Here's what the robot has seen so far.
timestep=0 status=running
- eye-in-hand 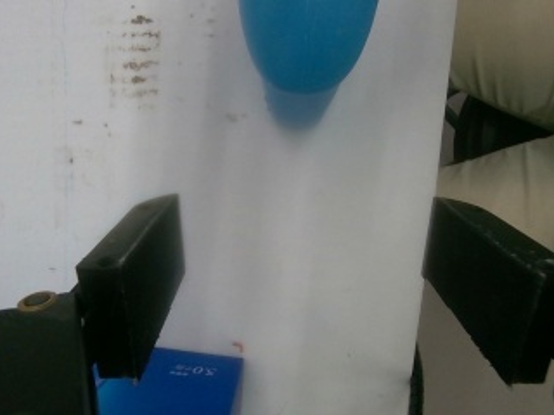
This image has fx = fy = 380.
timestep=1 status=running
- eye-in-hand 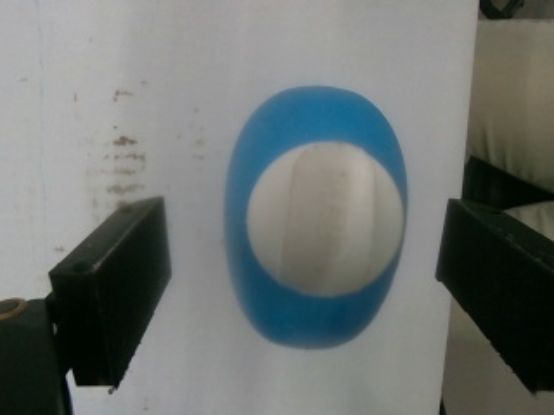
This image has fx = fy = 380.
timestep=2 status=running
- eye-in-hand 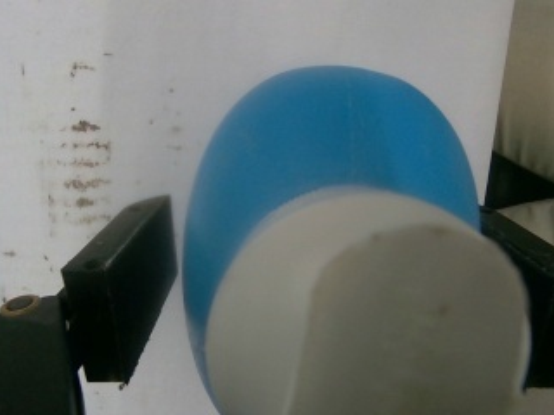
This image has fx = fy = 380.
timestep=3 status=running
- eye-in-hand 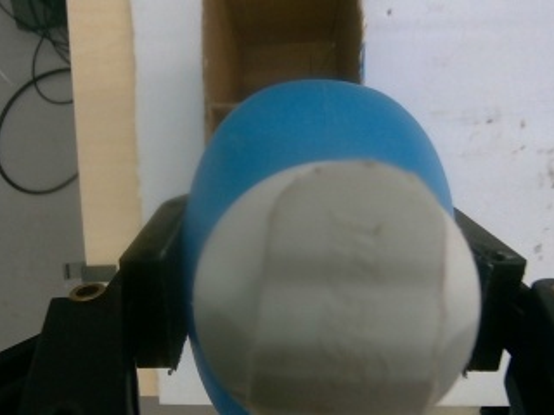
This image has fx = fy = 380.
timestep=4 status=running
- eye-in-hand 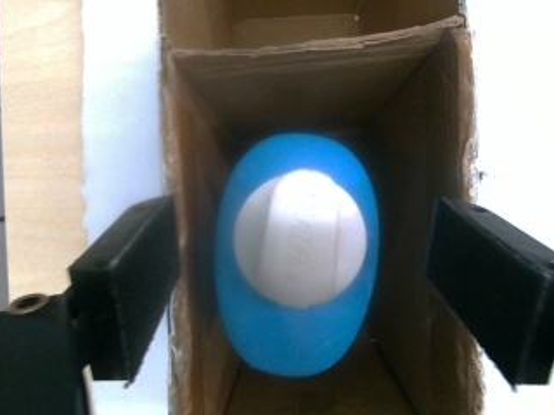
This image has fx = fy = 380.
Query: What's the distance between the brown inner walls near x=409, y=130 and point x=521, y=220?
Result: approximately 175 mm
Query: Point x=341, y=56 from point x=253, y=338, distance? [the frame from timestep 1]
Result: approximately 209 mm
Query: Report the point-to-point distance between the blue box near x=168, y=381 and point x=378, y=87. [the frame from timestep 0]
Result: approximately 271 mm
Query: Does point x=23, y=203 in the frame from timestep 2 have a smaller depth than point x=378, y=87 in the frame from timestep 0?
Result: yes
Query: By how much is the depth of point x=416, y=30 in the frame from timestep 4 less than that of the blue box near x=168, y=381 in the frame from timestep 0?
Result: 155 mm
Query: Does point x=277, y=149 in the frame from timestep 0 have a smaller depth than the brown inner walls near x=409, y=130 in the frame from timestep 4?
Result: no
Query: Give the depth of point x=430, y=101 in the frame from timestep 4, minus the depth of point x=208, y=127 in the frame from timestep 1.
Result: -122 mm
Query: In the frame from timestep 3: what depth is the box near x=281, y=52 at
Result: approximately 380 mm
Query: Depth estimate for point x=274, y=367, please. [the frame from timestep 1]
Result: approximately 277 mm
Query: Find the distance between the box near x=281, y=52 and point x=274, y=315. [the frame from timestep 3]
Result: approximately 364 mm
